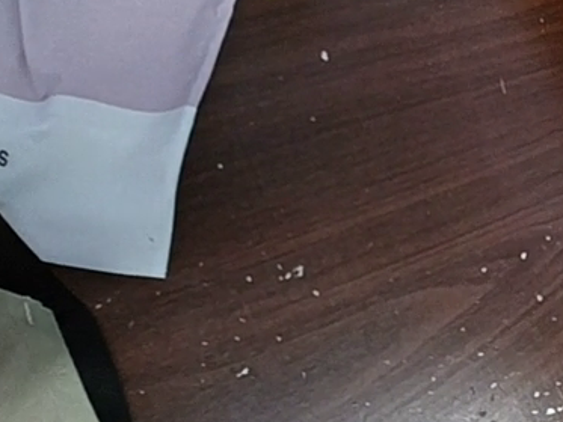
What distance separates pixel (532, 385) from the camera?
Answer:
0.240 meters.
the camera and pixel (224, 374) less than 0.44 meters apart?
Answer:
Yes.
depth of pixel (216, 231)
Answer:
0.227 meters.
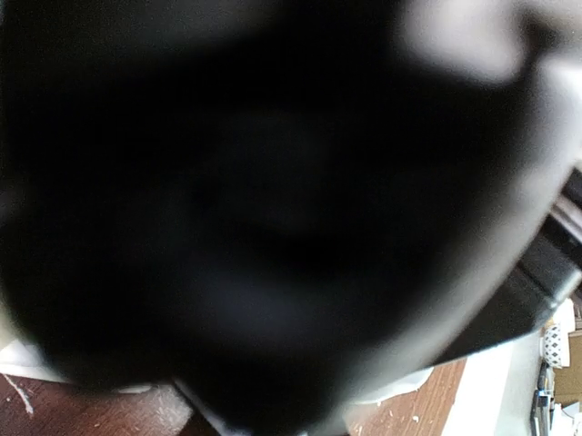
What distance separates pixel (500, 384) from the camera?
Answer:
0.292 meters.
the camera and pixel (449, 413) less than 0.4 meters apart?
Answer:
Yes.
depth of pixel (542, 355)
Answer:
0.526 meters.
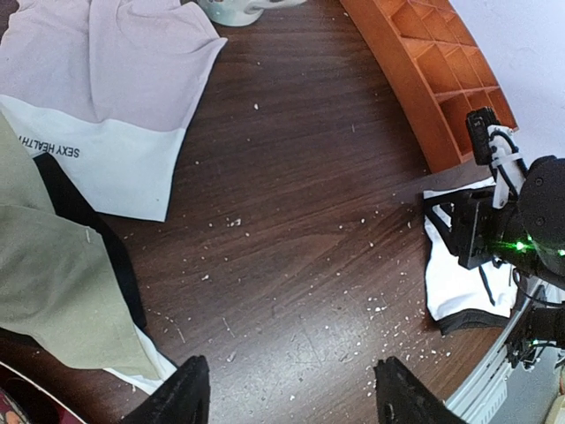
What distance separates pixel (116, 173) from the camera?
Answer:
0.198 meters.
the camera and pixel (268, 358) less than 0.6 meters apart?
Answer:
Yes.
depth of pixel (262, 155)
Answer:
0.259 meters.
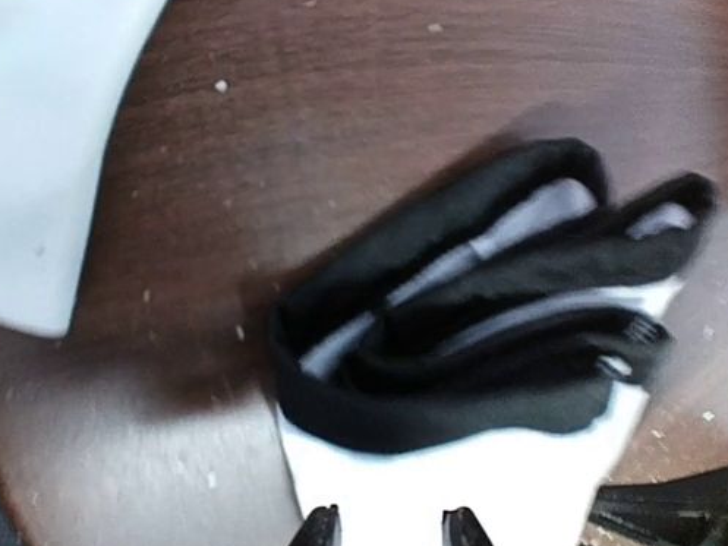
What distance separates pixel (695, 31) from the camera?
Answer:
0.144 meters.
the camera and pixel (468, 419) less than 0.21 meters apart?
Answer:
Yes.
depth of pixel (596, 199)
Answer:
0.124 meters.
